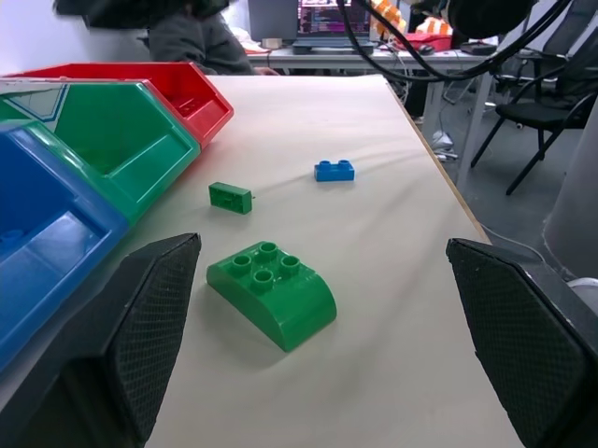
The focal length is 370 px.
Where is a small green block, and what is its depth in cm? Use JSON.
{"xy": [231, 198], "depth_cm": 26.3}
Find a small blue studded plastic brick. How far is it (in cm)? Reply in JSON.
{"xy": [327, 172], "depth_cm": 30.3}
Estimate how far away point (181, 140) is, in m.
0.281
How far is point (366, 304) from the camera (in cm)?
18.2
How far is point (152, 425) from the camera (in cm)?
6.9
